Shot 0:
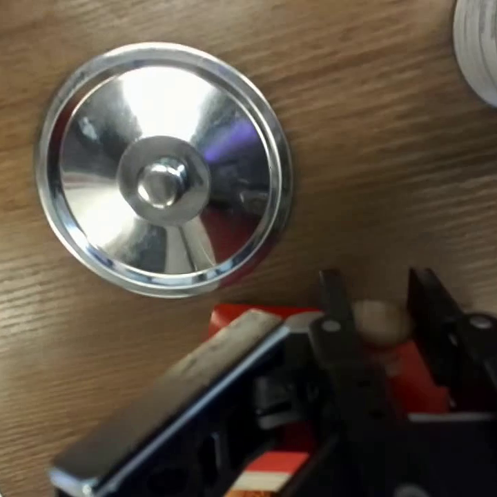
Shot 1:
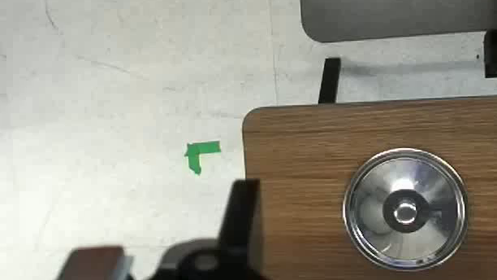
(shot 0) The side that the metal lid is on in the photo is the left.
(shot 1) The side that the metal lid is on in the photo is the right.
